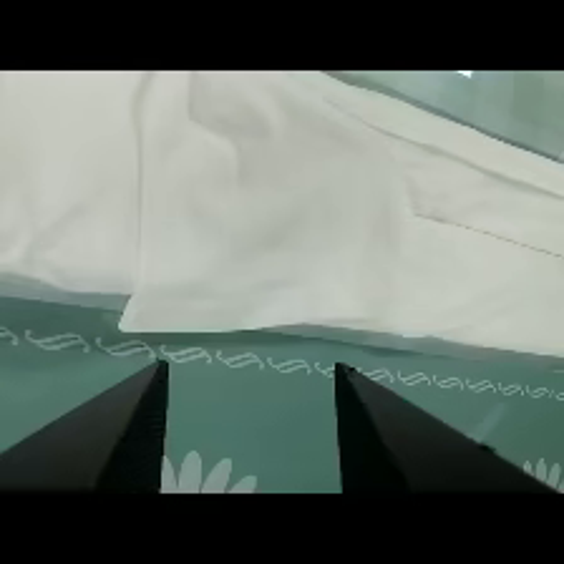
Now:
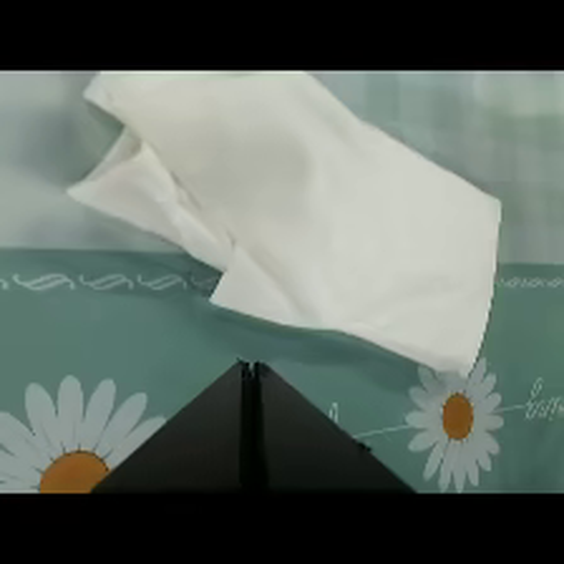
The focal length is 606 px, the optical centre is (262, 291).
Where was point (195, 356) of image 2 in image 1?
[307, 442]
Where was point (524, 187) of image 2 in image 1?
out of view
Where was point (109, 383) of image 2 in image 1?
[227, 461]
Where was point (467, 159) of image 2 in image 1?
out of view
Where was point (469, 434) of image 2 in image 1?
out of view
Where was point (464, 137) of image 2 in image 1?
out of view
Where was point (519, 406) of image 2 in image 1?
out of view
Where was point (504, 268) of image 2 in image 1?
out of view
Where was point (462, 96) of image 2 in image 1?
out of view
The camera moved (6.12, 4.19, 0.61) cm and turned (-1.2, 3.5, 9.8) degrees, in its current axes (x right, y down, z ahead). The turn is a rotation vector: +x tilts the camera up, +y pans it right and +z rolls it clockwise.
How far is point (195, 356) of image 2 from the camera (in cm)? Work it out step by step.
Same point in image 1: (307, 442)
Lens distortion: small
Without the rotation = (307, 442) rotated by (1.2, -3.5, -9.8) degrees = (294, 421)
Disparity in x = 294 - 195 = 99 px
Pixels from centre = 294 - 262 = 32 px
Depth = (focal length * move right - pixels from centre * move ahead) / disparity = (606 * 6.12 - 32 * 0.61) / 99 = (3708.72 - 19.52) / 99 = 3689.2 / 99 = 37.3 cm
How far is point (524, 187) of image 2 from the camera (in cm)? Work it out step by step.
Same point in image 1: out of view, so can't triangulate
Estimated depth ≈ 57.7 cm
